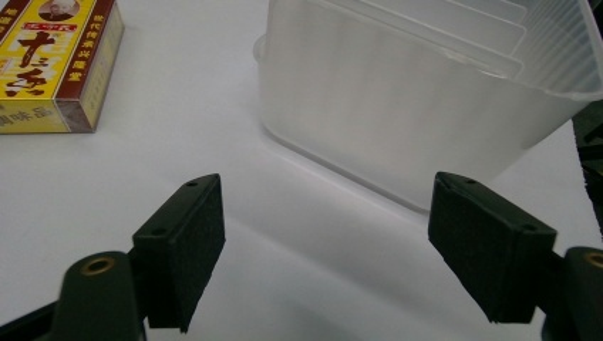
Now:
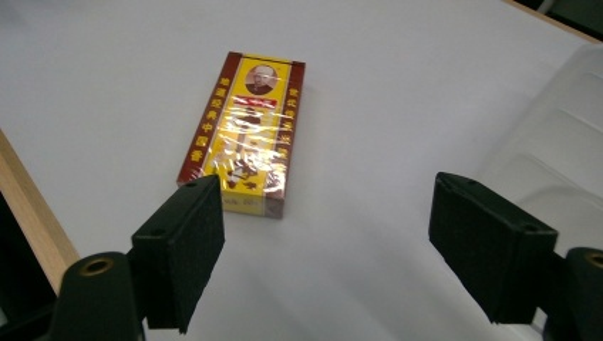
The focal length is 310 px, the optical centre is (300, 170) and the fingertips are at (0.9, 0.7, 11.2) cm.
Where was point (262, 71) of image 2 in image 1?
[61, 2]
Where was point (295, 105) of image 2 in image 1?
[98, 28]
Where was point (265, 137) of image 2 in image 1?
[59, 53]
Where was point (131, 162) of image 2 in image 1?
out of view
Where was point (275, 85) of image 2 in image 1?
[76, 13]
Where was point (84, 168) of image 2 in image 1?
out of view
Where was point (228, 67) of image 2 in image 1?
[17, 0]
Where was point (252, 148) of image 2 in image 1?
[41, 63]
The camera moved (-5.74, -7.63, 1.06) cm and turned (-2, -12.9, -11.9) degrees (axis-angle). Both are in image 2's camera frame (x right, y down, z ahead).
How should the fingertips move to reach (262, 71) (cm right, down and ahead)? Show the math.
Match in image 1: (61, 2)
Lens distortion: small
Corrected for the turn = (61, 2) rotated by (2, 12.9, 11.9) degrees = (188, -26)
Parallax in y = -26 - 71 = -97 px
Pixels from centre = -26 - 170 = -196 px
Depth = (focal length * move down - pixels from centre * move ahead) / parallax = (310 * (-7.63) - (-196) * 1.06) / (-97) = (-2365.3 - (-207.76)) / (-97) = -2157.54 / (-97) = 22.2 cm
Right of the camera = (x - centre x) * depth / focal length = (262 - 300) * 22.2 / 310 = -2.7 cm
Down from the camera = (y - centre y) * depth / focal length = (71 - 170) * 22.2 / 310 = -7.1 cm
Offset = (right, down, depth) - fingertips = (-2.7, -7.1, 22.2) - (0.9, 0.7, 11.2) = (-3.6, -7.8, 11.0) cm
Between the fingers? no
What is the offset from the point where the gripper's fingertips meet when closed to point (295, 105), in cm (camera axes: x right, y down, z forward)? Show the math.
Match in image 1: (98, 28)
Lens distortion: small
Corrected for the turn = (98, 28) rotated by (2, 12.9, 11.9) degrees = (213, 1)
Parallax in y = 1 - 105 = -104 px
Pixels from centre = 1 - 170 = -169 px
Depth = (focal length * move down - pixels from centre * move ahead) / parallax = (310 * (-7.63) - (-169) * 1.06) / (-104) = (-2365.3 - (-179.14)) / (-104) = -2186.16 / (-104) = 21.0 cm
Right of the camera = (x - centre x) * depth / focal length = (295 - 300) * 21.0 / 310 = -0.3 cm
Down from the camera = (y - centre y) * depth / focal length = (105 - 170) * 21.0 / 310 = -4.4 cm
Offset = (right, down, depth) - fingertips = (-0.3, -4.4, 21.0) - (0.9, 0.7, 11.2) = (-1.2, -5.1, 9.8) cm
Between the fingers? no
